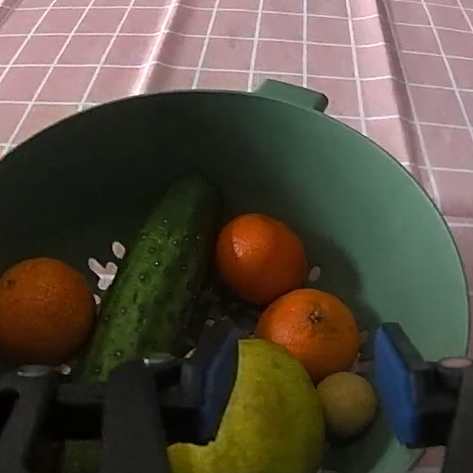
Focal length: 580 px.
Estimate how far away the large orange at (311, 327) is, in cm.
24.0
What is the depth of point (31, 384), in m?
0.081
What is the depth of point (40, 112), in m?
0.359
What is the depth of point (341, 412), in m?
0.207
